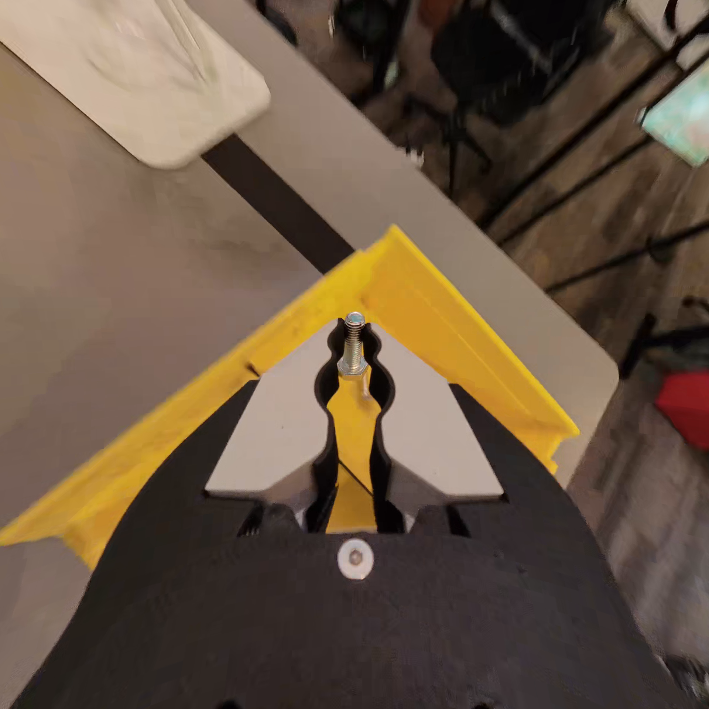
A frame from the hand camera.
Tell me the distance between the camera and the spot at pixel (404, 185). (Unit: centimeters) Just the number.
35.6
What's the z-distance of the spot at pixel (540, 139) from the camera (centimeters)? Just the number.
205.9
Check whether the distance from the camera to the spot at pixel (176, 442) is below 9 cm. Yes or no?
no
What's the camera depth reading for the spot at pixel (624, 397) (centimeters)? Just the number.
181.1
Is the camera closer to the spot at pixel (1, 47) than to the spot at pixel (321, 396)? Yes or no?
no
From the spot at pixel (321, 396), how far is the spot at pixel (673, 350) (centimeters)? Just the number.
288.7
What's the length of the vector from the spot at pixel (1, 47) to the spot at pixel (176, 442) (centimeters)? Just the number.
39.9
